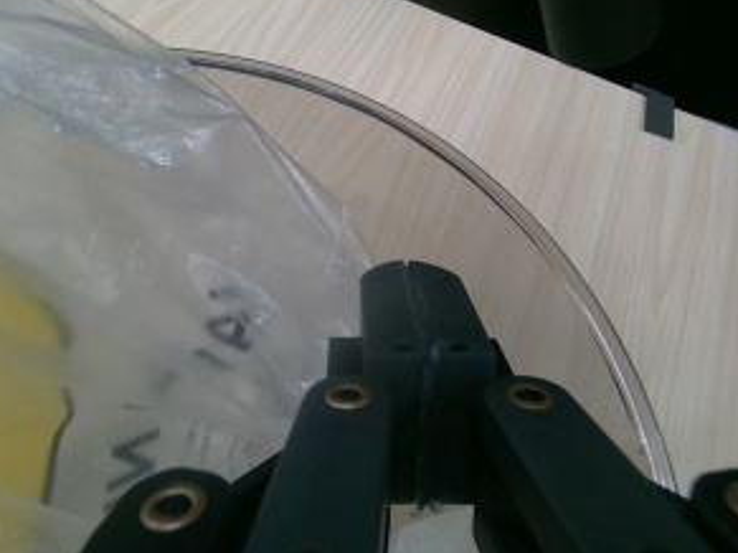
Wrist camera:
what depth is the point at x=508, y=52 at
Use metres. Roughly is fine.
The estimated depth of the point at x=508, y=52 from the camera is 0.41 m.

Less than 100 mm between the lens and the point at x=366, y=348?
yes

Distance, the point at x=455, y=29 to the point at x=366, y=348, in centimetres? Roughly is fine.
The direct distance between the point at x=455, y=29 and the point at x=366, y=348 works out to 39 cm.

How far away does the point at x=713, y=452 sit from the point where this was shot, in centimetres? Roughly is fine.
From the lens, the point at x=713, y=452 is about 27 cm away.

